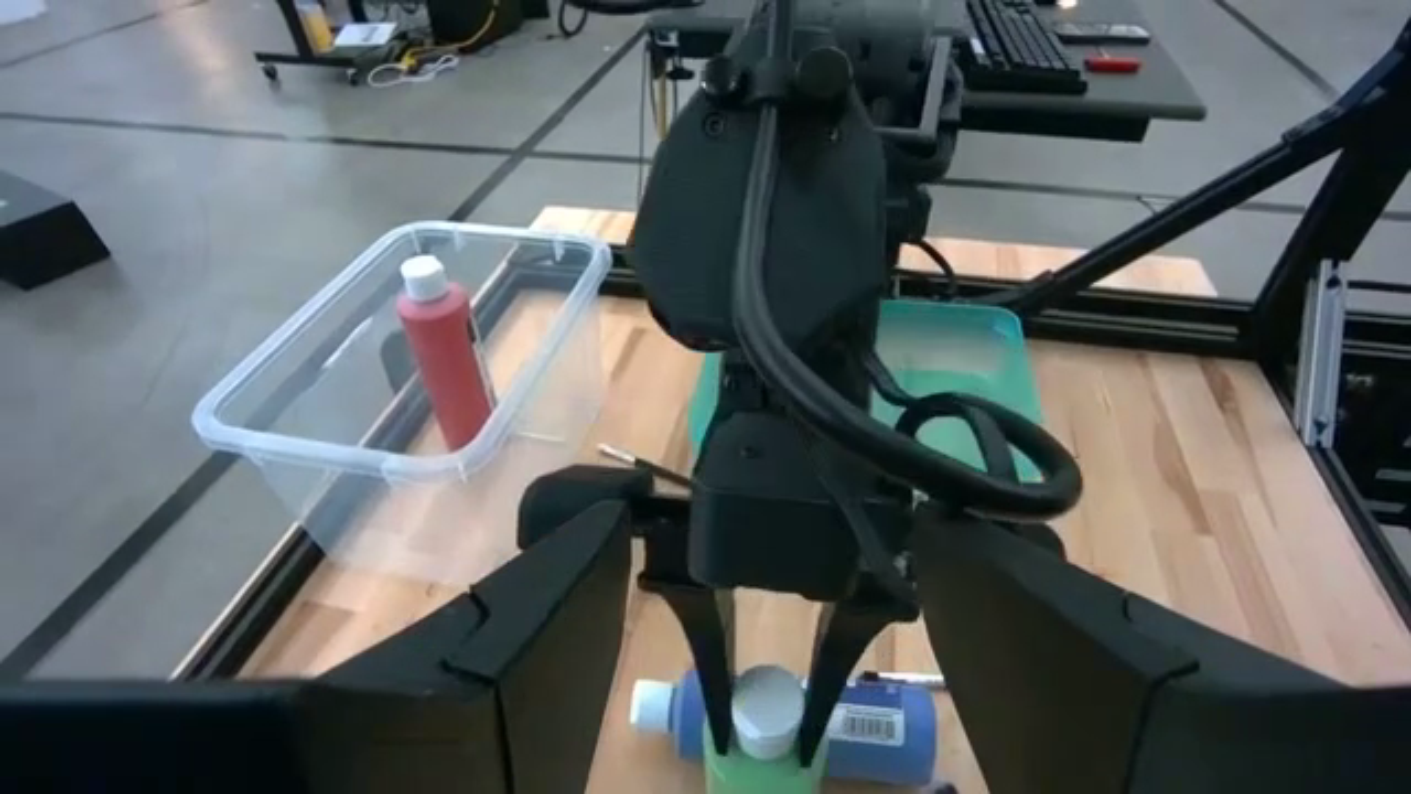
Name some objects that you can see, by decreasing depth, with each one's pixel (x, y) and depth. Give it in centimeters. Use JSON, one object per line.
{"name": "black keyboard", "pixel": [1013, 49], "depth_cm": 103.6}
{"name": "teal plastic bin", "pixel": [929, 347], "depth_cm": 65.2}
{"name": "clear plastic bin", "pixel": [331, 409], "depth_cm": 51.5}
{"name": "red bottle", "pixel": [433, 309], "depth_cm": 48.6}

